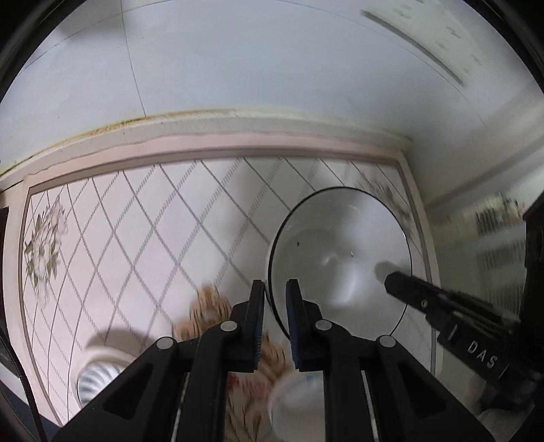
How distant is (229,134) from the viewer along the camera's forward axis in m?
0.318

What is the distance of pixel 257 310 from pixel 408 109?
1.408ft

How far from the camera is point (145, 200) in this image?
0.858 feet

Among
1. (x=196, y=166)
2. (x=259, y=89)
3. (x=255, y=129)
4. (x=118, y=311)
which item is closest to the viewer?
(x=118, y=311)

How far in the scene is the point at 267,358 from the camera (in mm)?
243

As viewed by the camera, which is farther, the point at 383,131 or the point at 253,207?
the point at 383,131

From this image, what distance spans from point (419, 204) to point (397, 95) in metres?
0.242

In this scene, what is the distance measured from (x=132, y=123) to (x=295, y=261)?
32.2 centimetres

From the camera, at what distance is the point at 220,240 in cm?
27.2

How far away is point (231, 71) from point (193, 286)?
28.7 cm

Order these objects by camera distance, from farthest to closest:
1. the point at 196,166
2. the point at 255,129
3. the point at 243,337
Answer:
1. the point at 255,129
2. the point at 196,166
3. the point at 243,337

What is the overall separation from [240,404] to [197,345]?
0.821 ft

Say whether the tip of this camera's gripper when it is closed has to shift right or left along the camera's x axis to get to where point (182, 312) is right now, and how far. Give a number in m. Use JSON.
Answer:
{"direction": "left", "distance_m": 0.115}

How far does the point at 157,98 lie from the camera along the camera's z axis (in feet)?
0.732

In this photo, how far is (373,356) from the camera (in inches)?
2.41

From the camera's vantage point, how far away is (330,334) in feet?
0.234

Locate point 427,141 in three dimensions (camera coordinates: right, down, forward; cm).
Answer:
(36.0, -20.9, 35.3)

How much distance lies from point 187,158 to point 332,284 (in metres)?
0.272

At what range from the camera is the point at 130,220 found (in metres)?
0.249

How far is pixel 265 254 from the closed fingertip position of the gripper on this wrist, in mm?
150

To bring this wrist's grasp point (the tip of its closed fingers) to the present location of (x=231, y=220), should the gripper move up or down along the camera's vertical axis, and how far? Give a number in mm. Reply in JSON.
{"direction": "up", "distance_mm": 50}

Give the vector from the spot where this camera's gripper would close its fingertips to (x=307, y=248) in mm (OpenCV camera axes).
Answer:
(27, -22, 25)

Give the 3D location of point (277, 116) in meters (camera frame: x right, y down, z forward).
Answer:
(0.008, -0.187, 0.304)

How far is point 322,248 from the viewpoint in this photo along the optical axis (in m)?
0.158

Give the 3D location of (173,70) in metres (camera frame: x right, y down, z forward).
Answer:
(-0.128, -0.206, 0.186)

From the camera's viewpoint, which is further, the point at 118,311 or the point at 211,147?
the point at 211,147
